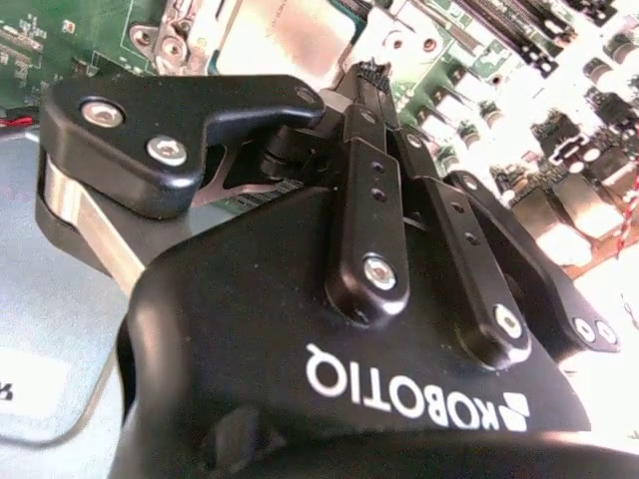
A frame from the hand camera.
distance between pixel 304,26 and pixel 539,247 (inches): 4
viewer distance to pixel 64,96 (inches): 3
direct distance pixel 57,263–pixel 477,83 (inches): 7
